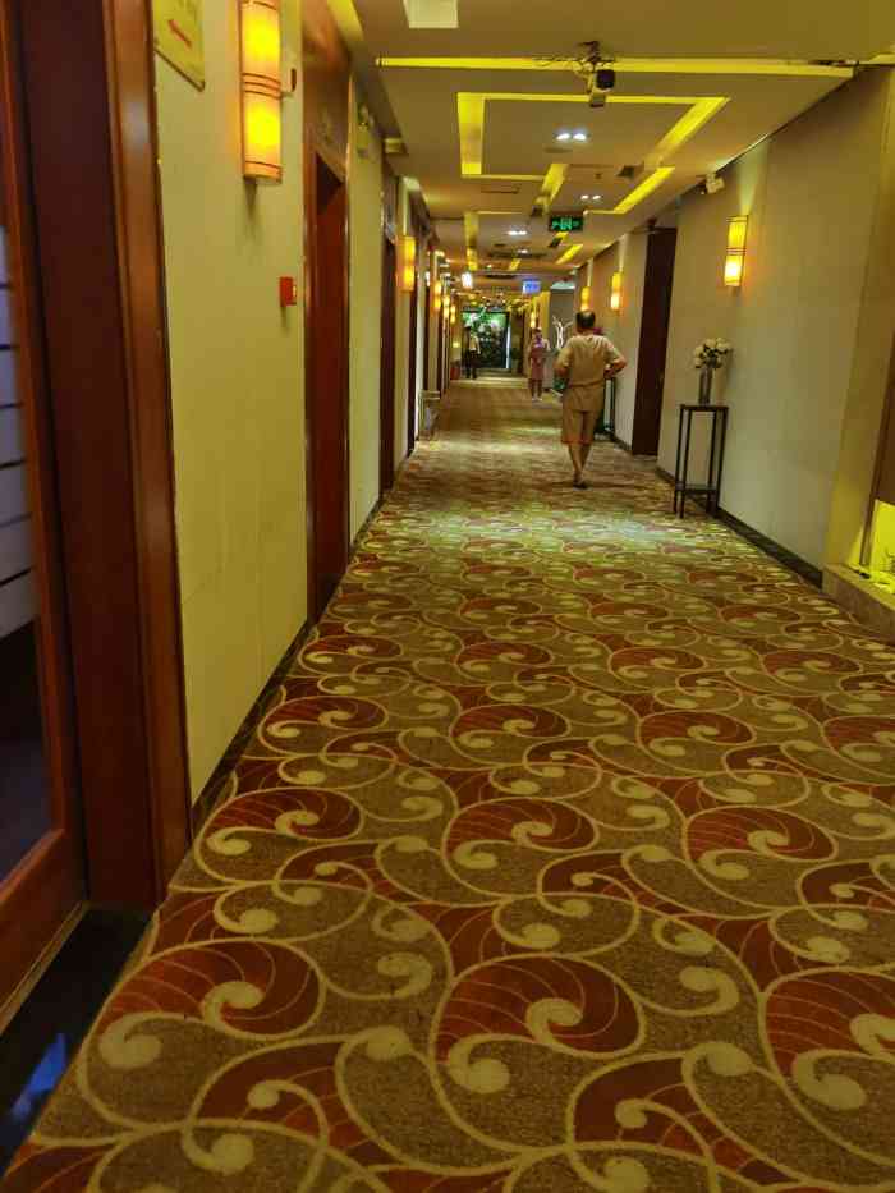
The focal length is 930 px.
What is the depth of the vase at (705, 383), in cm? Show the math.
Opposite edges: (707, 366), (704, 405)
Actual size ≈ 31.6 cm
Apparent size = √((707 − 704)² + (405 − 366)²) = 39 px
Distance = focal length × actual size ÷ apparent size = 930 × 31.6 ÷ 39 = 753.5 cm
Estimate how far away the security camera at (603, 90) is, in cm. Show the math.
Opposite edges: (604, 66), (598, 108)
Actual size ≈ 22.8 cm
Apparent size = √((604 − 598)² + (108 − 66)²) = 42 px
Distance = focal length × actual size ÷ apparent size = 930 × 22.8 ÷ 42 = 504.9 cm
